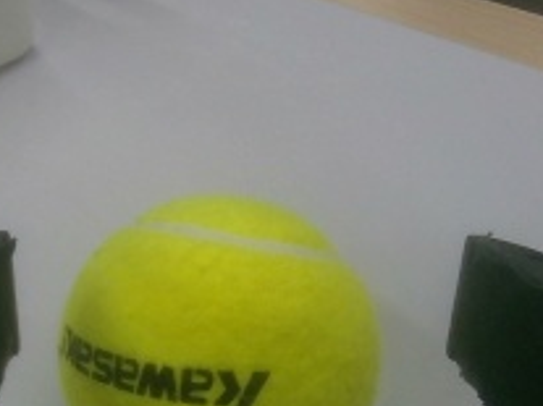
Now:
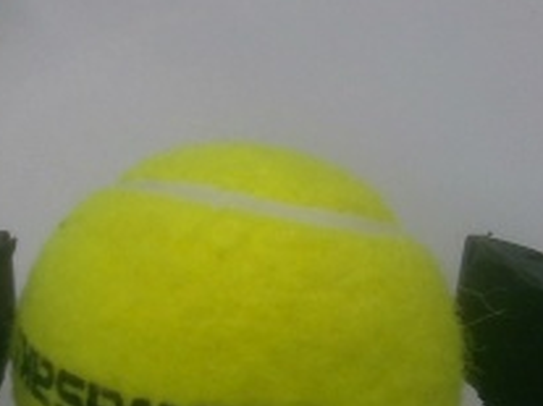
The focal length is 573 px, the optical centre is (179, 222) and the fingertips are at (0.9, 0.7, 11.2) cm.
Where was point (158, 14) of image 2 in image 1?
[169, 83]
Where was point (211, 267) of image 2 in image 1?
[196, 278]
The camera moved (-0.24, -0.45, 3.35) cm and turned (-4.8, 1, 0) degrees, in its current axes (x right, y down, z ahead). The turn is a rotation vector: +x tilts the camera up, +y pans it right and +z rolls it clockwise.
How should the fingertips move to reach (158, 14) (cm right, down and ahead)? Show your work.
Match in image 1: (169, 83)
Lens distortion: small
Corrected for the turn = (169, 83) rotated by (4.8, -1, 0) degrees = (159, 31)
Shift in y = 31 - 14 = 17 px
Pixels from centre = 31 - 222 = -191 px
Depth = (focal length · move down - pixels from centre · move ahead) / shift = (573 · (-0.45) - (-191) · 3.35) / 17 = (-257.85 - (-639.85)) / 17 = 382 / 17 = 22.5 cm
Right of the camera = (x - centre x) · depth / focal length = (158 - 179) · 22.5 / 573 = -0.8 cm
Down from the camera = (y - centre y) · depth / focal length = (14 - 222) · 22.5 / 573 = -8.2 cm
Offset = (right, down, depth) - fingertips = (-0.8, -8.2, 22.5) - (0.9, 0.7, 11.2) = (-1.7, -8.9, 11.3) cm
Is that point where the fingertips would close? no
